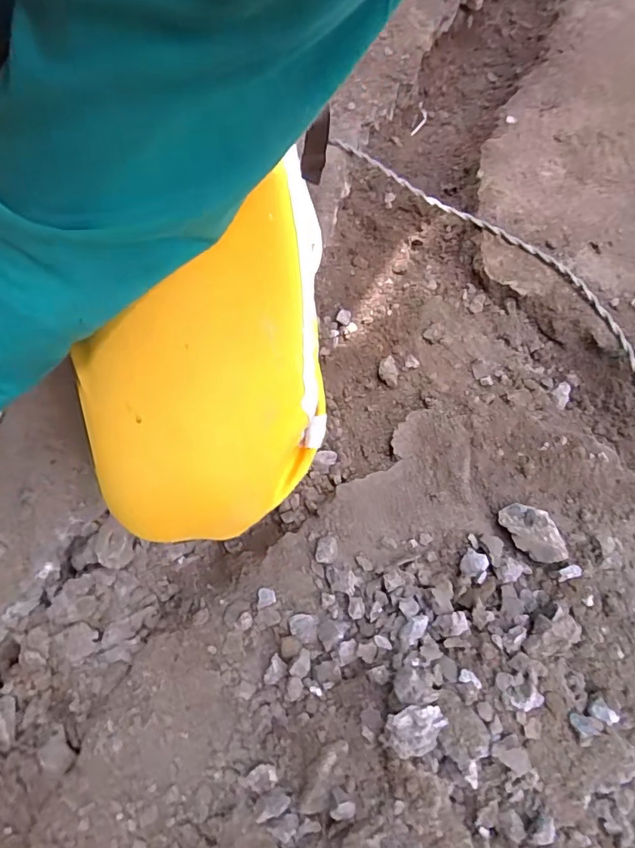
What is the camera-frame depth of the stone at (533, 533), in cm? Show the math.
Edges: (513, 503), (557, 563)
True size across the view ~ 7.6 cm
Size in the image = sqrt((557 - 513)**2 + (563 - 503)**2) = 74 px
Focal length ~ 490 px
Depth = focal length * true size / size in the image = 490 * 7.6 / 74 = 50.3 cm
